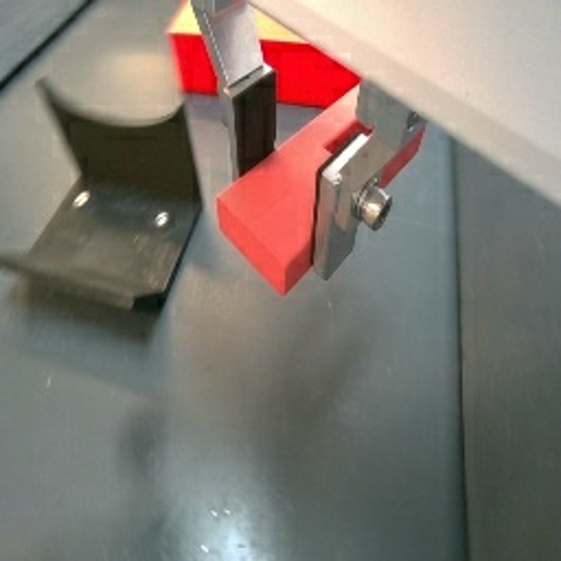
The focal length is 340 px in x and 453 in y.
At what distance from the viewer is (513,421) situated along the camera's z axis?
0.18 metres

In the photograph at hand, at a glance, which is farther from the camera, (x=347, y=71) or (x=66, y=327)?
(x=347, y=71)

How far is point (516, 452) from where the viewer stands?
6.70 inches

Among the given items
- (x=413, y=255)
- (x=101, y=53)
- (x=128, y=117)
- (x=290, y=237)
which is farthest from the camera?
(x=101, y=53)

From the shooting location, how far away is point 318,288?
254mm

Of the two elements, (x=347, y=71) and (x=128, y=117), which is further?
(x=128, y=117)

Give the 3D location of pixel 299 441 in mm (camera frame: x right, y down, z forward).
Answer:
(15, 72, 204)

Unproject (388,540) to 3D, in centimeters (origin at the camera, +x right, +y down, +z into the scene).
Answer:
(6.1, 10.3, 17.9)

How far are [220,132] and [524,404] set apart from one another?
11.63 inches

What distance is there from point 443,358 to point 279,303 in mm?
114

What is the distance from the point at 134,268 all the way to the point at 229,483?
0.14 meters

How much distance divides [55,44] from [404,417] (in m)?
0.52

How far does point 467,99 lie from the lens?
0.204 feet

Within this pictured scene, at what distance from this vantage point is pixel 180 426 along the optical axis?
210 millimetres

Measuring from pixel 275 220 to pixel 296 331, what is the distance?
0.11 metres

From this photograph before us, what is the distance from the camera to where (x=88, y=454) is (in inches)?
8.02

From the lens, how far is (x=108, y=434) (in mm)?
209

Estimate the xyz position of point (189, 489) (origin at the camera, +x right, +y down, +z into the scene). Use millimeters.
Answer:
(-48, 90, 194)

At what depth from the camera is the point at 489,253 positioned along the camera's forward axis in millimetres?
233

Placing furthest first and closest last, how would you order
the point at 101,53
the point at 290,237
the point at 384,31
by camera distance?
the point at 101,53 → the point at 290,237 → the point at 384,31

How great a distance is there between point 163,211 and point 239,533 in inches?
7.57

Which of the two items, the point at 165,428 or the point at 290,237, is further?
the point at 165,428

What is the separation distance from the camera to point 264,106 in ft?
0.47
